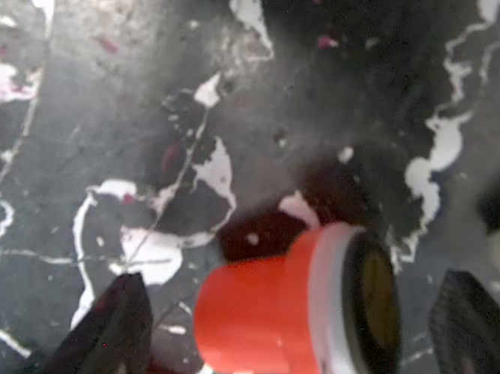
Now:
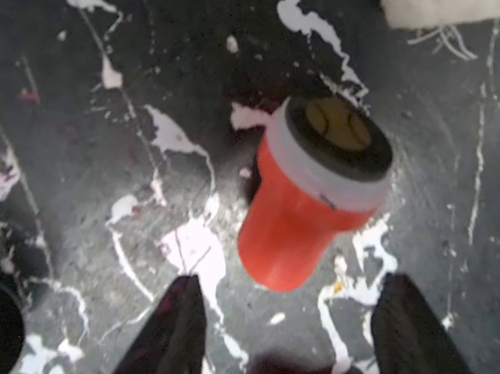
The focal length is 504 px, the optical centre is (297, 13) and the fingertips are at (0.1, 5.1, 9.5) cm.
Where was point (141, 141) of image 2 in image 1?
[184, 157]
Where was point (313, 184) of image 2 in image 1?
[324, 343]
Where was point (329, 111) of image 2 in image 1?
[378, 278]
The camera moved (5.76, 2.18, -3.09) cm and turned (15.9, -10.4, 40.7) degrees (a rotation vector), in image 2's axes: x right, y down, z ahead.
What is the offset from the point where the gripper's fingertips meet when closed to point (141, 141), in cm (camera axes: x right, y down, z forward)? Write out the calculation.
In image 1: (184, 157)
Lens distortion: small
With the camera's turn undone = (184, 157) rotated by (-15.9, 10.4, -40.7) degrees = (450, 327)
Shift in x = 450 − 141 = 309 px
Pixels from centre = 450 − 297 = 153 px
Depth = (focal length × move right − pixels from centre × move ahead) ÷ shift = (504 × 5.76 − 153 × (-3.09)) ÷ 309 = (2903.04 − (-472.77)) ÷ 309 = 3375.81 ÷ 309 = 10.9 cm
Right of the camera ≈ -3.4 cm
Down from the camera ≈ 2.6 cm
From the fingertips = (right, down, depth) − fingertips = (-3.4, 2.6, 10.9) − (0.1, 5.1, 9.5) = (-3.5, -2.5, 1.4) cm
If I closed now, would that point be between the fingertips? no
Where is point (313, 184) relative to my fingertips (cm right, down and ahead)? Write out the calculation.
In image 1: (324, 343)
Lens distortion: small
With the camera's turn undone = (324, 343) rotated by (-15.9, 10.4, -40.7) degrees = (774, 440)
Shift in x = 774 − 313 = 461 px
Pixels from centre = 774 − 297 = 477 px
Depth = (focal length × move right − pixels from centre × move ahead) ÷ shift = (504 × 5.76 − 477 × (-3.09)) ÷ 461 = (2903.04 − (-1473.93)) ÷ 461 = 4376.97 ÷ 461 = 9.5 cm
Right of the camera ≈ 0.3 cm
Down from the camera ≈ 3.0 cm
From the fingertips = (right, down, depth) − fingertips = (0.3, 3.0, 9.5) − (0.1, 5.1, 9.5) = (0.2, -2.1, 0.0) cm
If I closed now, would that point be between the fingertips? no
